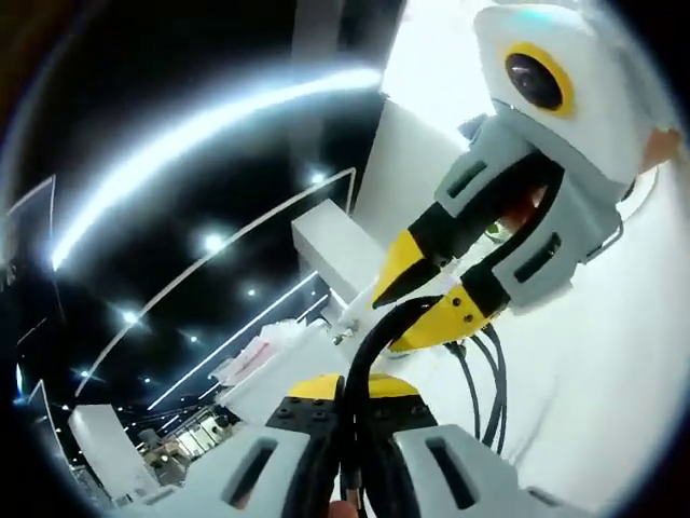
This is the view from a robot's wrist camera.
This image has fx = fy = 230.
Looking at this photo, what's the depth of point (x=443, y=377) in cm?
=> 36.2 centimetres
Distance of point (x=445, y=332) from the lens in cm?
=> 14.1 centimetres
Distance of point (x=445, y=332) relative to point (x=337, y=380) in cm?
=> 8.3 centimetres
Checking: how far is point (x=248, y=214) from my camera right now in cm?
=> 238.8 centimetres
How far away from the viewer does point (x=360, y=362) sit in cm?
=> 10.3 centimetres
